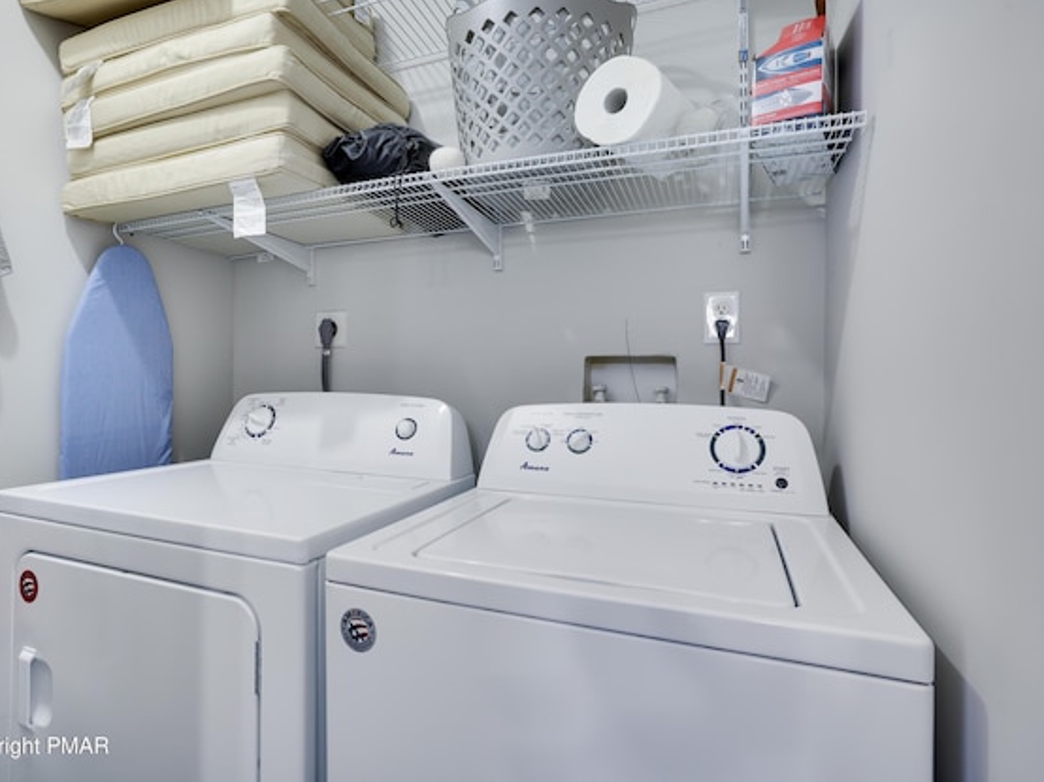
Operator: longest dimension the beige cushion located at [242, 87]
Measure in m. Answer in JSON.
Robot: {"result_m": 0.56}
